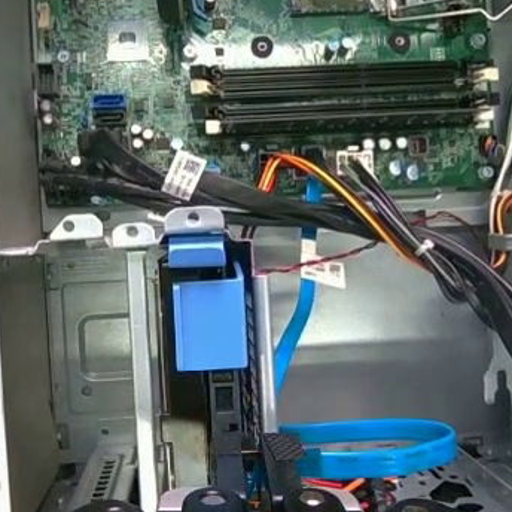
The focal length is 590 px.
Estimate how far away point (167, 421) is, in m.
0.177
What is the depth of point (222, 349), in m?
0.173
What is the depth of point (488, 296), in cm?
24.5
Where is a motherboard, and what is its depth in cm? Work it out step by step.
Position in the image: (212, 20)
Edge pixels: (36, 30), (487, 30)
Size in pixels = 487 - 36 = 451 px
True size ≈ 24.1 cm
Depth = focal length * true size / size in pixels = 590 * 24.1 / 451 = 31.5 cm
